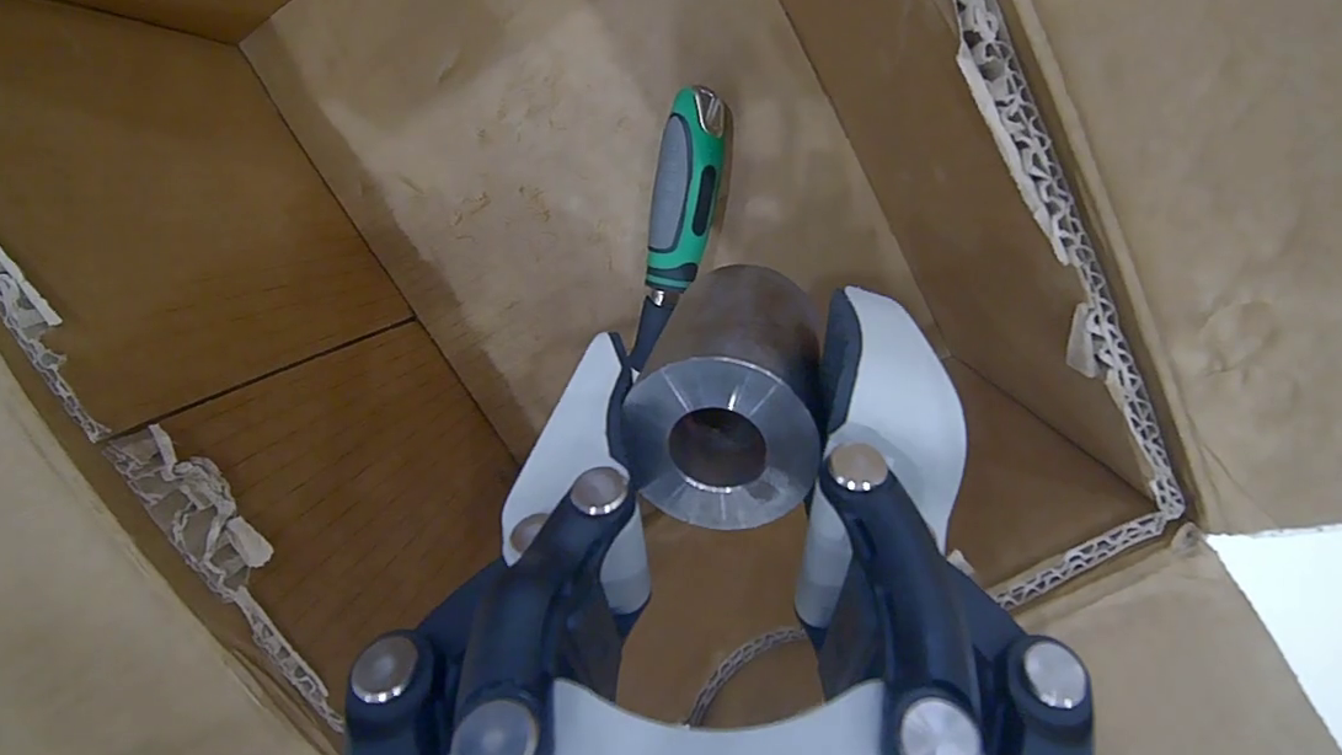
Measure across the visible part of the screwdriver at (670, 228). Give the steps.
Real size ≈ 2.5 cm
Edge pixels: (649, 225), (709, 235)
Size in pixels = √((709 − 649)² + (235 − 225)²) = 61 px
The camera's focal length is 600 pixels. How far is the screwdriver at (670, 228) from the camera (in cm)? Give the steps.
Depth = focal length × real size ÷ size in pixels = 600 × 2.5 ÷ 61 = 24.6 cm
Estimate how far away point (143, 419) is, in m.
0.151
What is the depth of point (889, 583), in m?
0.076
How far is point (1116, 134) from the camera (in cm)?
11.0
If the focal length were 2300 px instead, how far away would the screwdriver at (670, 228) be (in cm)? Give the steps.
Depth = focal length × real size ÷ size in pixels = 2300 × 2.5 ÷ 61 = 94.3 cm
